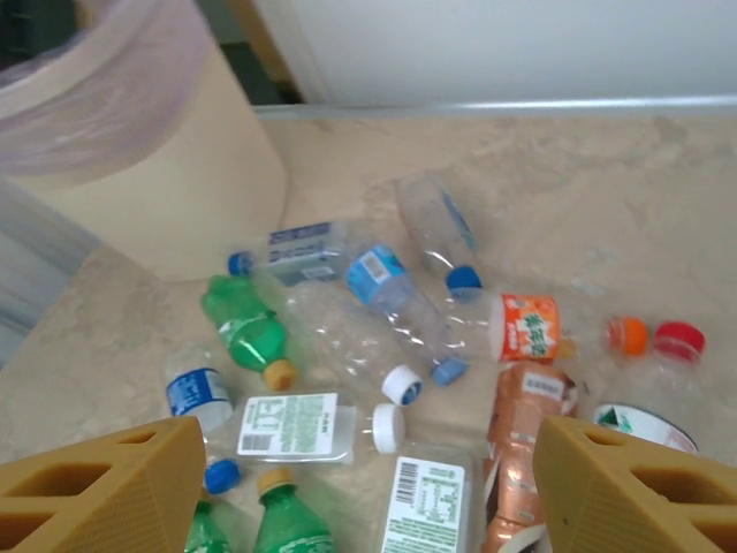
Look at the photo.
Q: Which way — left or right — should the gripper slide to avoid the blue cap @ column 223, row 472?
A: Right
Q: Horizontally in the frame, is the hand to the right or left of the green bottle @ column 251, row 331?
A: Right
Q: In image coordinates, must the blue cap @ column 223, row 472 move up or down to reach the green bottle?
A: Up
